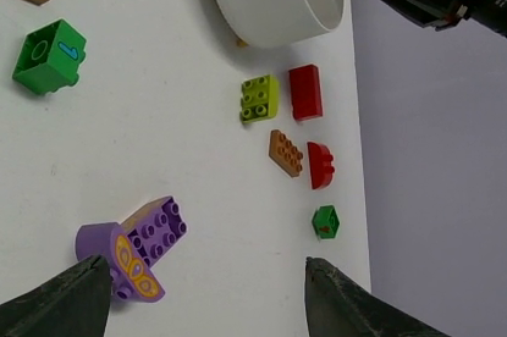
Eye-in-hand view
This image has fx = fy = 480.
> If the photo were rotated 90 degrees clockwise, which would be further left: the green brick near (x=51, y=56) or the orange lego near (x=285, y=153)?
the orange lego
> If the robot clears objects from right to left in the image, which does it pick first, the orange lego near (x=285, y=153) or the green brick near (x=51, y=56)?
the orange lego
> To swap the orange lego near (x=285, y=153) and the green brick near (x=51, y=56), which way should someone at the camera slide the orange lego near (x=285, y=153), right or left?
left
> Which of the orange lego near (x=285, y=153) or the green brick near (x=51, y=56) sits with a smaller gap to the image's lower border?
the orange lego
> Is it correct to say that the orange lego near (x=285, y=153) sits nearer to the camera than the green brick near (x=51, y=56)?
no
